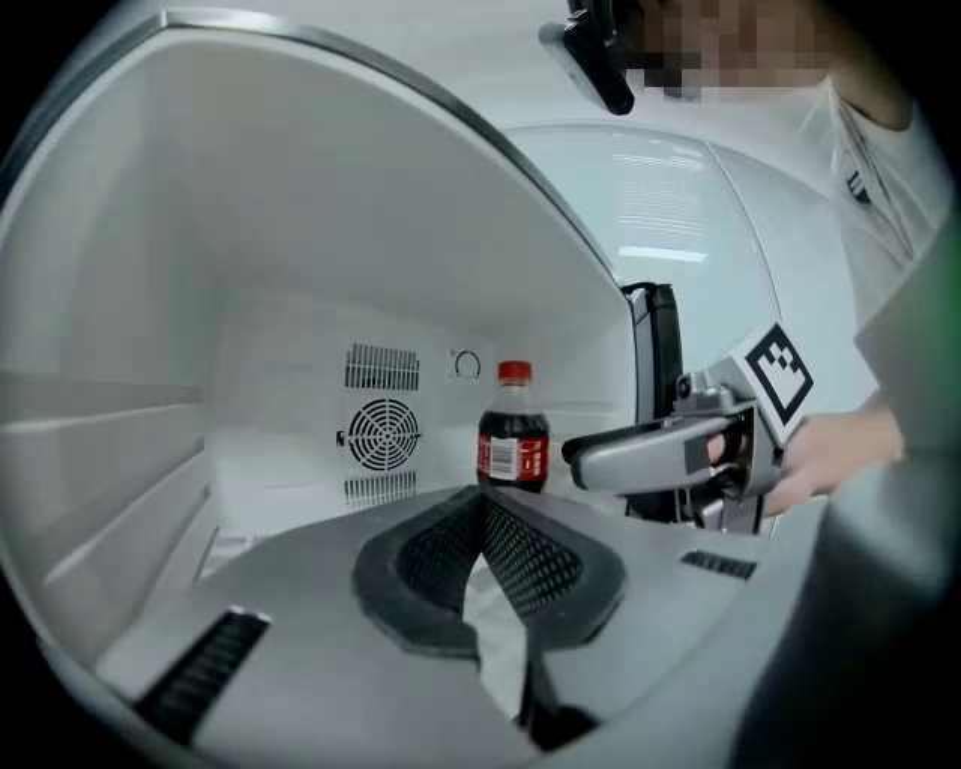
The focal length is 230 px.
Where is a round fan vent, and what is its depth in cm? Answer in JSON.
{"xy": [386, 434], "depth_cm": 23.9}
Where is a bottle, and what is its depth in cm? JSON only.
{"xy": [514, 437], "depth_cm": 16.6}
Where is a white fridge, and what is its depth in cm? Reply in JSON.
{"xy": [299, 271], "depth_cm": 14.1}
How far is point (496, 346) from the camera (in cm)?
35.9
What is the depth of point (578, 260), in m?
0.151
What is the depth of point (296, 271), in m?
0.139
